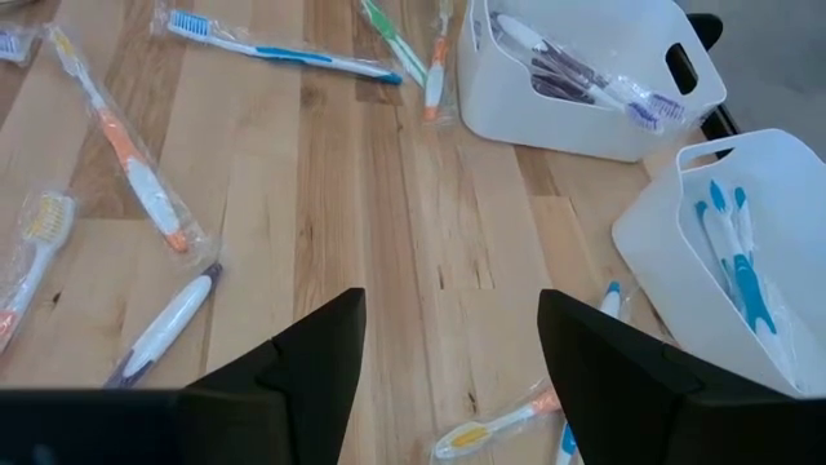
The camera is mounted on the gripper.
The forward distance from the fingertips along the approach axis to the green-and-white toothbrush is 12 inches.
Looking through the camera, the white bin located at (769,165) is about 13 inches away.
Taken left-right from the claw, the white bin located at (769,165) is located 10 inches to the right.
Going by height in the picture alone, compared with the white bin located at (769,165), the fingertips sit lower.
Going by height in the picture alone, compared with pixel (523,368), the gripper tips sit higher.
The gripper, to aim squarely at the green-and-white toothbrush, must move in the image up.
